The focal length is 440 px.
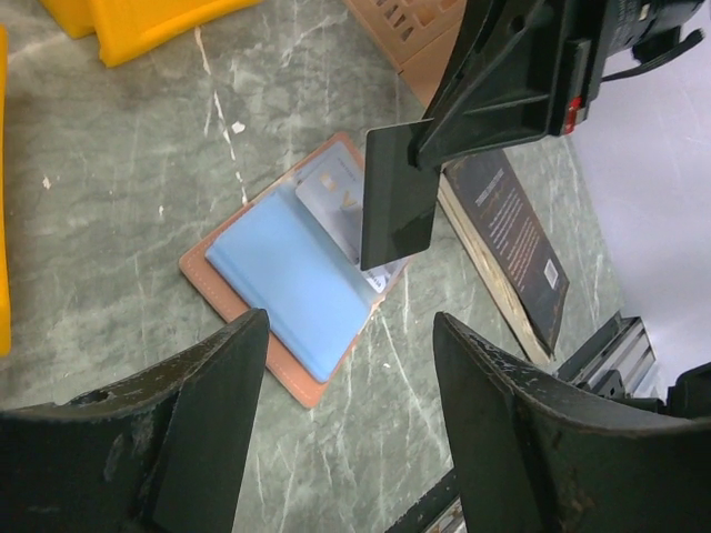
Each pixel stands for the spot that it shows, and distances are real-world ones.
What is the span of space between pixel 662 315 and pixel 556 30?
24.47 inches

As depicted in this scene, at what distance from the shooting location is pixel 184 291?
0.691ft

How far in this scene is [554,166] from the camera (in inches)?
23.24

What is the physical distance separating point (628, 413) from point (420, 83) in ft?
1.19

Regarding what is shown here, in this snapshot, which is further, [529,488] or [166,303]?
[166,303]

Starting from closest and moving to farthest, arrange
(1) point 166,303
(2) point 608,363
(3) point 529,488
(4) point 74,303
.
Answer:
(3) point 529,488
(4) point 74,303
(1) point 166,303
(2) point 608,363

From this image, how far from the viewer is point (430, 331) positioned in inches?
12.93

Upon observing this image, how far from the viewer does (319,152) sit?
0.29 m

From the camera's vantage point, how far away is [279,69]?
0.29 metres

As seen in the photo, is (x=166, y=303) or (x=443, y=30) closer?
(x=166, y=303)

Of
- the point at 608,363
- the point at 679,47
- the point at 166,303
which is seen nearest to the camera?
the point at 166,303

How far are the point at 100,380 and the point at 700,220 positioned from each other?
29.36 inches

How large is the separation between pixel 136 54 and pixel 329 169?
0.12 m

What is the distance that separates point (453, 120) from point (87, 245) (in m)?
0.19

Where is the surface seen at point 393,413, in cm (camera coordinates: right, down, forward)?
(2.6, 9.4, 28.4)

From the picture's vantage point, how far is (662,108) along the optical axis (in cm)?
61.5

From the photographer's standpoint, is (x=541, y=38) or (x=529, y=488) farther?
(x=541, y=38)

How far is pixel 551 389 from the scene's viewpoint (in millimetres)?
85

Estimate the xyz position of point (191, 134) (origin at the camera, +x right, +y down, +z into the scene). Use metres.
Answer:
(-0.087, -0.072, 0.232)

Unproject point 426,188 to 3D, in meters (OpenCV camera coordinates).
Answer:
(0.042, -0.047, 0.252)

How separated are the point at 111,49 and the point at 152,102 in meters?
0.04

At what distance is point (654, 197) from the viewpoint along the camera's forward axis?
0.64 metres

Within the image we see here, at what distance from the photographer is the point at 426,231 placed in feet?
0.89
